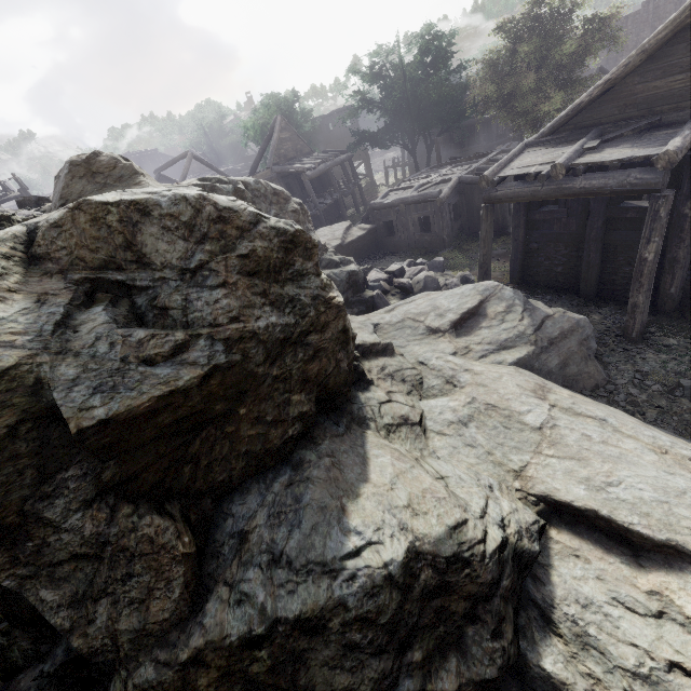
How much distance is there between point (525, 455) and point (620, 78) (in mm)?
10320

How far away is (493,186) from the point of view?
426 inches

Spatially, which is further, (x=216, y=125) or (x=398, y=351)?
(x=216, y=125)

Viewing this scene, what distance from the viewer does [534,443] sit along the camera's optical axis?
570 centimetres

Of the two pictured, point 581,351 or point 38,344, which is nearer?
point 38,344

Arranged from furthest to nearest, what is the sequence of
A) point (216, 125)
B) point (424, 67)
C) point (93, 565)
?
point (216, 125)
point (424, 67)
point (93, 565)

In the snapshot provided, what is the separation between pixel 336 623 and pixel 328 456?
1827 millimetres

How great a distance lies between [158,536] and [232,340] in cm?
194

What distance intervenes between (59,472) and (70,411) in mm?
661

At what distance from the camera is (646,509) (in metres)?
4.36

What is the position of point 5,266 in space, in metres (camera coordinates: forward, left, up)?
(3.18, 3.13, 0.73)

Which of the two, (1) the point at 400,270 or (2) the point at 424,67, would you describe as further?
(2) the point at 424,67

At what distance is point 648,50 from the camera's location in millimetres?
8328

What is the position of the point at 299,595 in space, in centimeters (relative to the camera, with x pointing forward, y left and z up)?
(315, 42, -228)

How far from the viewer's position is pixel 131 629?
301 cm

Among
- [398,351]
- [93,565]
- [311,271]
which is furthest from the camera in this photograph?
[398,351]

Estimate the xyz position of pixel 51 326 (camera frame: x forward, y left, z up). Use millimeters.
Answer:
(2967, 2526, 162)

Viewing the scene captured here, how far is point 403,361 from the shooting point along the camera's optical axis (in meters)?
8.36

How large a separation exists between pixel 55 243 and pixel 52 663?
3930mm

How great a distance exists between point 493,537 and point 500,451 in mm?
1991

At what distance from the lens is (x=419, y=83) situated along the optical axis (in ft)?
98.6

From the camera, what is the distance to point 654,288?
10.5 meters

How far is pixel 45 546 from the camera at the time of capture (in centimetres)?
291
